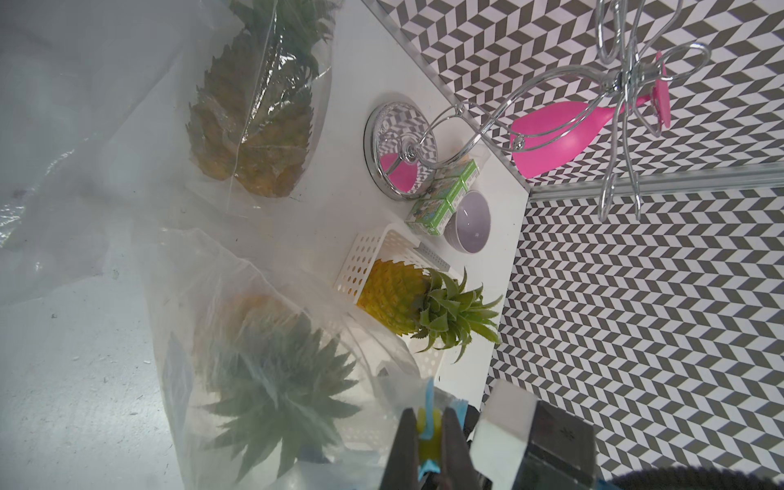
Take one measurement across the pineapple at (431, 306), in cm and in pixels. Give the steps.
True size ≈ 17.8 cm
Opposite edges: (364, 286), (496, 325)
Size in pixels = √((496 - 364)² + (325 - 286)²) = 138 px
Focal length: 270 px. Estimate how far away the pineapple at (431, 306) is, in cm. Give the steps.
Distance = focal length · true size / size in pixels = 270 · 17.8 / 138 = 34.8 cm
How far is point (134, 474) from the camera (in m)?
0.285
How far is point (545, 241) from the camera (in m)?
0.778
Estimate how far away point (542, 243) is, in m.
0.784
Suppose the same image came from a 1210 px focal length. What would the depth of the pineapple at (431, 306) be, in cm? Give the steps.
Distance = focal length · true size / size in pixels = 1210 · 17.8 / 138 = 156.1 cm
